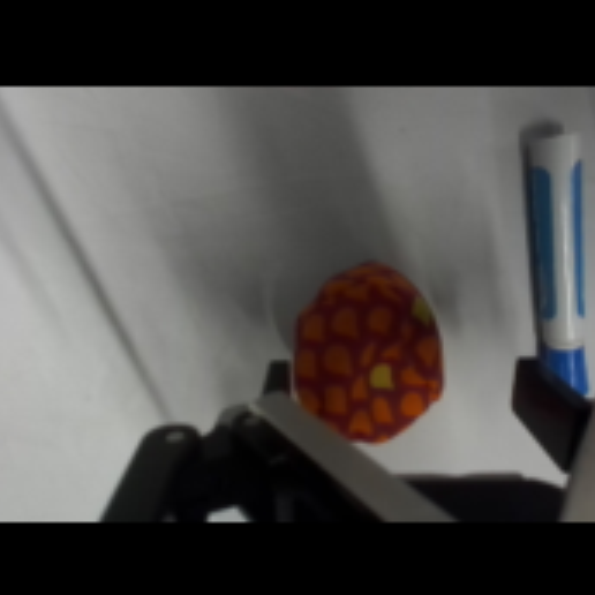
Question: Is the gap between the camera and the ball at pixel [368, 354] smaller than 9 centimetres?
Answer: no

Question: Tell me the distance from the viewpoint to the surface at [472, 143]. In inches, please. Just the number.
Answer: 7.0

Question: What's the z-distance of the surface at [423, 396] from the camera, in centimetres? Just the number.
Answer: 16.5

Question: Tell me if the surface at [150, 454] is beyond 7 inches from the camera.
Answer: no

